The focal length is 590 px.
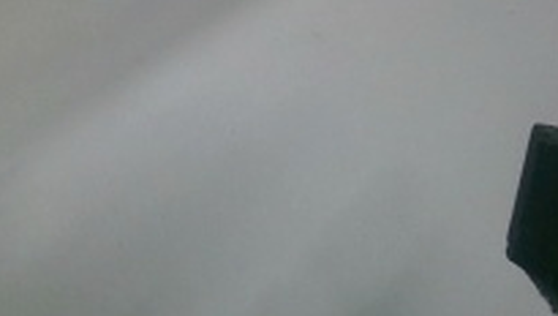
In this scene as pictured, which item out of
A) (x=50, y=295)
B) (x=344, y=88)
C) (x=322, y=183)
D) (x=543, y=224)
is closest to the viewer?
(x=543, y=224)

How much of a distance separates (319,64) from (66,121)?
0.081 metres

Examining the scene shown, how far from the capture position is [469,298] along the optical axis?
15.1 cm

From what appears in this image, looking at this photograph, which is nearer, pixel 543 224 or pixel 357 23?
pixel 543 224

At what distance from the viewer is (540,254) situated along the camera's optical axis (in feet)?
0.273

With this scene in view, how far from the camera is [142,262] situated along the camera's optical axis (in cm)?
14.0

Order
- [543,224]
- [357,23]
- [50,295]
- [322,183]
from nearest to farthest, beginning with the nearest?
[543,224] < [50,295] < [322,183] < [357,23]

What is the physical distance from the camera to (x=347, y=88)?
0.186 meters

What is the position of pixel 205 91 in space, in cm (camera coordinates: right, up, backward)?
(-2.2, 2.0, -17.6)

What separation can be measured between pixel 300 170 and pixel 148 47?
0.063 meters

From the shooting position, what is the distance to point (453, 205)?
0.166 metres

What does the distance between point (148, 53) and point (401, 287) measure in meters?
0.099

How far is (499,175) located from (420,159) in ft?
0.069

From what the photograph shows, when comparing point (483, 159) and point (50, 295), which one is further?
point (483, 159)

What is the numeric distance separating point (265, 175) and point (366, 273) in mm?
35

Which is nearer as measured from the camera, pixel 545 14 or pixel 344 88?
pixel 344 88

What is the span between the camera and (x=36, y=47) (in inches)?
6.88

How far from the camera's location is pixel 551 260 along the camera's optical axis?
0.082 metres

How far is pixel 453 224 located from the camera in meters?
0.163

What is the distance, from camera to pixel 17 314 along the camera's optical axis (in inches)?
4.97

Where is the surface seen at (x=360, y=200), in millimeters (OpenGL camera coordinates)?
(20, -11, -162)

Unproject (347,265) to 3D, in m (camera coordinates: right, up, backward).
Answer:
(0.015, -0.025, -0.150)
